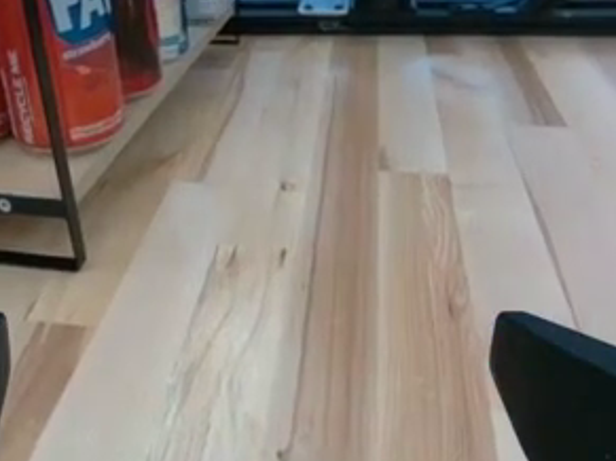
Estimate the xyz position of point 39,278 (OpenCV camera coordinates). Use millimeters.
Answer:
(-151, 27, 367)

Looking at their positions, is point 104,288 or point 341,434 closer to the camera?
point 341,434

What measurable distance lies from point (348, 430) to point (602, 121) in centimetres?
38.4

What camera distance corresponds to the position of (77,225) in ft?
1.175

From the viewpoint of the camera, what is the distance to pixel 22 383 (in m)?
0.299

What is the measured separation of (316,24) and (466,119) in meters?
0.262

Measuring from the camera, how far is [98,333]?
1.091ft

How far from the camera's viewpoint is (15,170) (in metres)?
0.365

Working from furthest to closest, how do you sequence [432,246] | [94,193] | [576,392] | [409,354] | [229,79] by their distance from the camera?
1. [229,79]
2. [94,193]
3. [432,246]
4. [409,354]
5. [576,392]

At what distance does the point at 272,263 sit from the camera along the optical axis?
0.388 meters

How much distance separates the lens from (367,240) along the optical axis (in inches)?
16.26

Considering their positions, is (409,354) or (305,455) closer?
(305,455)

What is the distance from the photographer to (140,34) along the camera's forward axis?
0.433m

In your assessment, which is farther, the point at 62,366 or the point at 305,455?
the point at 62,366

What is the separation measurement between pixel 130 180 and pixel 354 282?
184mm

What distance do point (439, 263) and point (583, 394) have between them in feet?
0.997

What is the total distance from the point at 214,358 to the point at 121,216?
0.145 metres

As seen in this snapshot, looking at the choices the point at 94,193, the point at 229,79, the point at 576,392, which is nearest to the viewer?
the point at 576,392

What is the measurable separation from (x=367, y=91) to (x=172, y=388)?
0.383 meters

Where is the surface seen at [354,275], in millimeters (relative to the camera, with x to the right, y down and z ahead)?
(23, 25, 382)

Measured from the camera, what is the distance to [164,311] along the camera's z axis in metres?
0.349

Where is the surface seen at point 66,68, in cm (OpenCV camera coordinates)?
(-12.8, -8.6, 34.8)

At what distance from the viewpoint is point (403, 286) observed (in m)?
0.376
